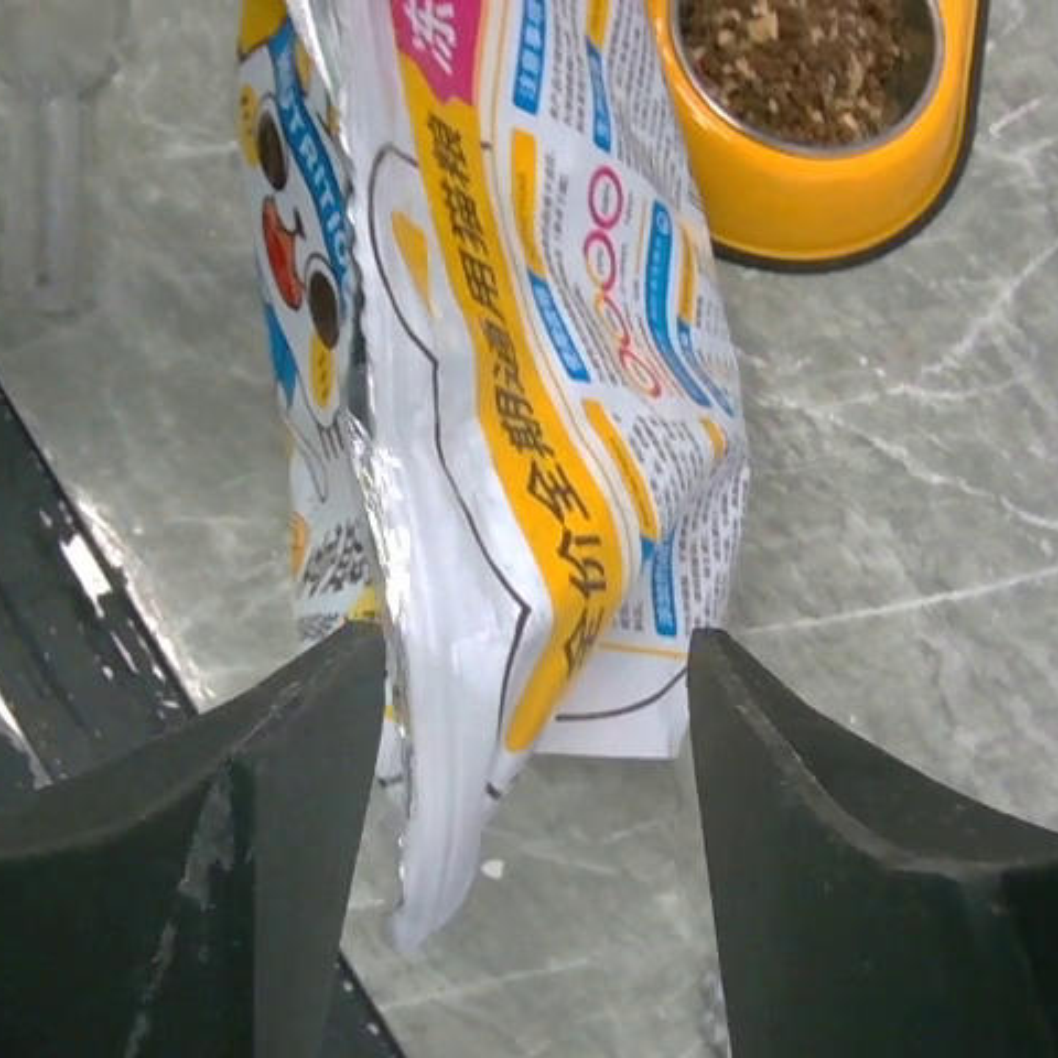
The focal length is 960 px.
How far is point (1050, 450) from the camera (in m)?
0.493
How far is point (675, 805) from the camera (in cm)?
44.2
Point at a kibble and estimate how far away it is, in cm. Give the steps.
Pixel: (794, 56)
Edges: (697, 73), (926, 73)
Apparent span = 926 − 697 = 229 px
True span ≈ 11.9 cm
Distance from the camera = focal length × true span ÷ apparent span = 960 × 11.9 ÷ 229 = 49.9 cm
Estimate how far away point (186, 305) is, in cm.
45.2
